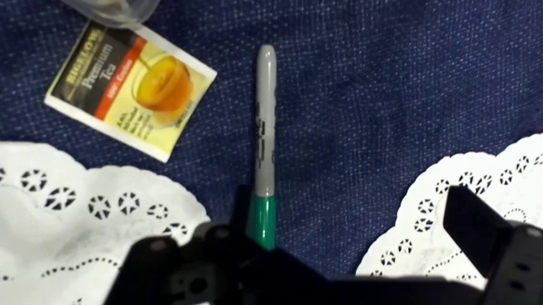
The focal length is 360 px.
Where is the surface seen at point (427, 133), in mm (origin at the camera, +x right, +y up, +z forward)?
(102, 12, 229)

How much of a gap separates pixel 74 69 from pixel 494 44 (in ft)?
0.784

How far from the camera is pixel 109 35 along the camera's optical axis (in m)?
0.173

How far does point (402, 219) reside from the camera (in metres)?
0.244

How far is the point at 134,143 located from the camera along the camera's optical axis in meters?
0.189

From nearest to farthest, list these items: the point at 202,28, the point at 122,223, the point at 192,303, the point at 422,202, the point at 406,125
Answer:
the point at 192,303, the point at 202,28, the point at 122,223, the point at 406,125, the point at 422,202

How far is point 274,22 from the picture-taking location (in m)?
0.187

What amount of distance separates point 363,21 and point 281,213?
12.2cm

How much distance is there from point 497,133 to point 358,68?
11.8cm

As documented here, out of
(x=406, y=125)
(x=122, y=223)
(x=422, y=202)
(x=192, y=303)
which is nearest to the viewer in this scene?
(x=192, y=303)

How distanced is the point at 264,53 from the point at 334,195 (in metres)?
0.100

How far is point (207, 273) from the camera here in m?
0.114

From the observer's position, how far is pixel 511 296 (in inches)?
3.07

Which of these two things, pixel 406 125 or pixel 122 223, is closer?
pixel 122 223

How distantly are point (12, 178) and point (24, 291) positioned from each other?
68 millimetres

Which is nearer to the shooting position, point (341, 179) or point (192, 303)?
point (192, 303)

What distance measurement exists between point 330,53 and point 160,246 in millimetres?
139

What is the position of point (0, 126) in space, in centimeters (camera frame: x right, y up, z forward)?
(-13.0, 1.2, 17.5)

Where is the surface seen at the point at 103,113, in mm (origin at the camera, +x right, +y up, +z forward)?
(-84, 20, 181)

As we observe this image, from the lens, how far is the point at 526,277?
86mm

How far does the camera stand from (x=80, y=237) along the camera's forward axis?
7.83 inches

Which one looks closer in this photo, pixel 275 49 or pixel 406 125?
pixel 275 49

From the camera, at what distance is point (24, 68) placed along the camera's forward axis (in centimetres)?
17.1
